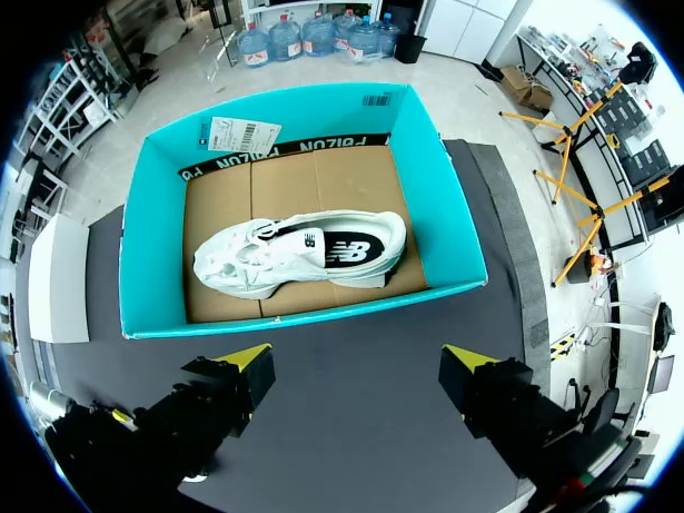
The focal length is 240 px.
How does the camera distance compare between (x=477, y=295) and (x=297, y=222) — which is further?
(x=477, y=295)

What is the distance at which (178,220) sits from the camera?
0.330m

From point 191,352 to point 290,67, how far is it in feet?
7.082

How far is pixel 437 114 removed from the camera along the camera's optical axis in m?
1.415

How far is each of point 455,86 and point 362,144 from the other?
2054 millimetres

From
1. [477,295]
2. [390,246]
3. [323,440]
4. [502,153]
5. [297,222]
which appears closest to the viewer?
[390,246]

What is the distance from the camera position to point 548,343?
329 mm

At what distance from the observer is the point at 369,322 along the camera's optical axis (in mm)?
332

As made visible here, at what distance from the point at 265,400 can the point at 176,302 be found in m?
0.204

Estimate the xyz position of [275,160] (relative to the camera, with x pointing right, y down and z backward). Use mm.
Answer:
(-121, -170, -381)

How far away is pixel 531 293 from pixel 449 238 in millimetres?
285

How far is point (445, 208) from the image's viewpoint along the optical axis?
0.823 ft

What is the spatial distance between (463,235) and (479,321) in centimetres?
20.2

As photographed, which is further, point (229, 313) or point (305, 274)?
point (229, 313)

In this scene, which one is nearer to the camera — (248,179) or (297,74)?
(248,179)

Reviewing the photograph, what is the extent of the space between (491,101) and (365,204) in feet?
7.513

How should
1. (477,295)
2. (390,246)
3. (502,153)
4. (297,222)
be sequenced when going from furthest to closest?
(502,153), (477,295), (297,222), (390,246)

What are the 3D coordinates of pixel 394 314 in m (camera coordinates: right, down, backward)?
(0.078, 0.086, -0.336)

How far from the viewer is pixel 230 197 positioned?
0.362 m

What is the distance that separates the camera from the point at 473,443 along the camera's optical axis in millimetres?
280

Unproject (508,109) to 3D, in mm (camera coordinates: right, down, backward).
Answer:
(1622, -1501, -1537)

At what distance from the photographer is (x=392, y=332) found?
1.082 feet

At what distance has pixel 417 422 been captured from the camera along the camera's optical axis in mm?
295
